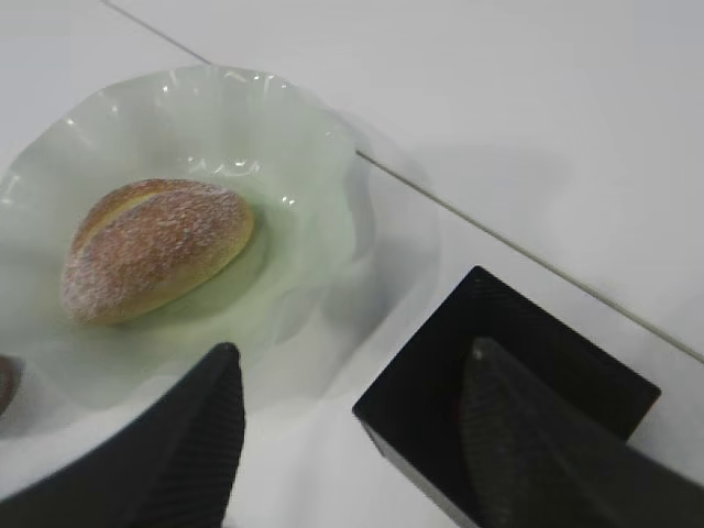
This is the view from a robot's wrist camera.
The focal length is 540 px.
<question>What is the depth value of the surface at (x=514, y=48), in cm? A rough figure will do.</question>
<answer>40 cm</answer>
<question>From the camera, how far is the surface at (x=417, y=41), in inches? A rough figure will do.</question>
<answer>16 in</answer>
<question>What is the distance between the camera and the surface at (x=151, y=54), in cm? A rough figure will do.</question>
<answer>45 cm</answer>
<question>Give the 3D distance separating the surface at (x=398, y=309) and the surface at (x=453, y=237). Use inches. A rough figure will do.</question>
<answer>2 in</answer>
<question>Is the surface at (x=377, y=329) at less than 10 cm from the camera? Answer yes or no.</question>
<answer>no</answer>
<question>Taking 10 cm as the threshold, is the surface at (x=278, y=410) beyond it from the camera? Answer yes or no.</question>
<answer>yes</answer>
